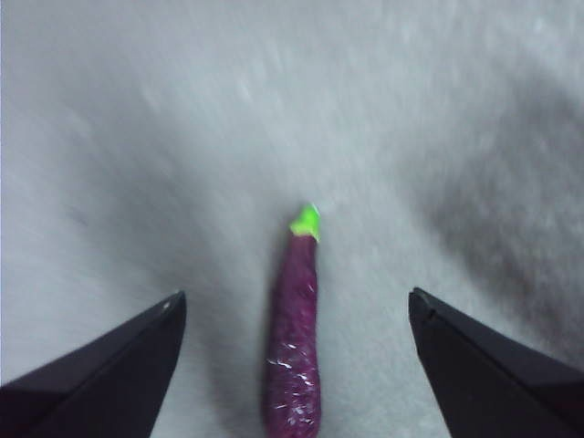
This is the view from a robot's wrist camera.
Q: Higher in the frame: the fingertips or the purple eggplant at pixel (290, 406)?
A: the fingertips
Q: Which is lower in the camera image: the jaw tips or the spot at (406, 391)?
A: the spot at (406, 391)
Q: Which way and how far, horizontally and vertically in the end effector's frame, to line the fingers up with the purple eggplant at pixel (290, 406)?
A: left by 0.2 in, then down by 5.1 in
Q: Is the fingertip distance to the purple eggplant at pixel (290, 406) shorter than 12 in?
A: yes
